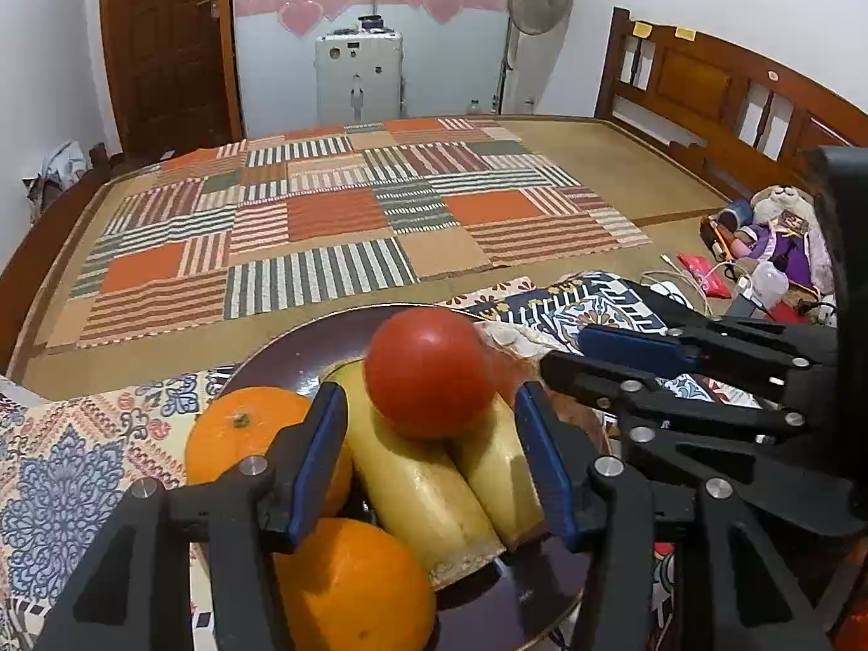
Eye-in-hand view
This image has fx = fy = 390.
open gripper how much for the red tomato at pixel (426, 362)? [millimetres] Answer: 44 mm
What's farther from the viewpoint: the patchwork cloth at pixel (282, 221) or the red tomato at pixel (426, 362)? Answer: The patchwork cloth
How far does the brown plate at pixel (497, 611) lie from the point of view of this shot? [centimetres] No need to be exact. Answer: 11 cm
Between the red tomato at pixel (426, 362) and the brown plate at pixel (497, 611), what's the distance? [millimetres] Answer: 106 mm
